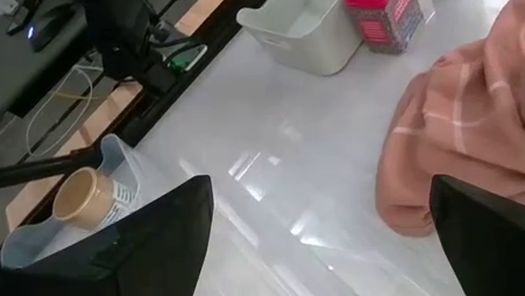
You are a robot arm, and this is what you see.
**In the gripper's frame, what's the up/down move from the current aim to the small red box at 383,1, in inches?**
1.6 inches up

**Looking at the image, is the small red box at 383,1 situated on the gripper's left or right?**
right

**What is the projected distance from the fingertips to the small red box at 383,1 along the approach direction, in inches?**
11.6 inches

